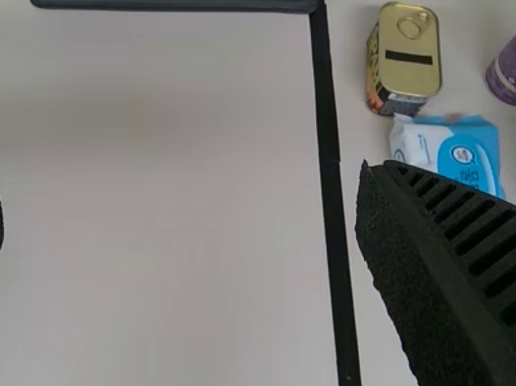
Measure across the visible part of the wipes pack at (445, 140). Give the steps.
True size ≈ 9.0 cm
Opposite edges: (394, 122), (500, 160)
Apparent size = √((500 − 394)² + (160 − 122)²) = 113 px
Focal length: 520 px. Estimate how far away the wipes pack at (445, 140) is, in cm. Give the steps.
Distance from the camera = focal length × true size / apparent size = 520 × 9.0 / 113 = 41.4 cm
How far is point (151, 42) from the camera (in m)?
0.526
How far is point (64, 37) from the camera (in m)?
0.526
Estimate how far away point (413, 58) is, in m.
0.469
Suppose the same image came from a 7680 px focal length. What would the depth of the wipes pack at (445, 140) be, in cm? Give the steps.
Distance from the camera = focal length × true size / apparent size = 7680 × 9.0 / 113 = 611.7 cm
